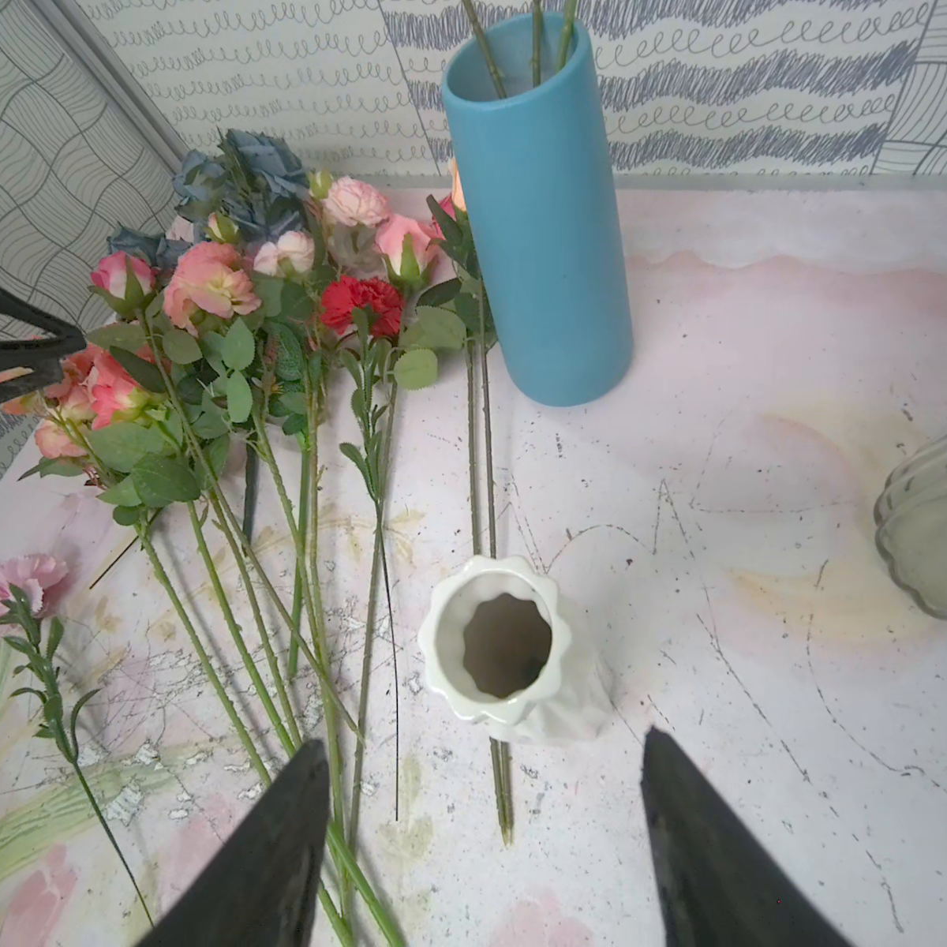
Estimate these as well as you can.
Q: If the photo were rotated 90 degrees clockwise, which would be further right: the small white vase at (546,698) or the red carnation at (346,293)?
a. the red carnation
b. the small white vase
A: a
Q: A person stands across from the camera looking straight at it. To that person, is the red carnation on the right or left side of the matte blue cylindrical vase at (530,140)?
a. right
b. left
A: a
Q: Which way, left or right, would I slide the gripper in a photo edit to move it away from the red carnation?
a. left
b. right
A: b
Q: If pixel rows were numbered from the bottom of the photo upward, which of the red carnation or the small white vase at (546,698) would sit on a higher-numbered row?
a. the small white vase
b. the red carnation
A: b
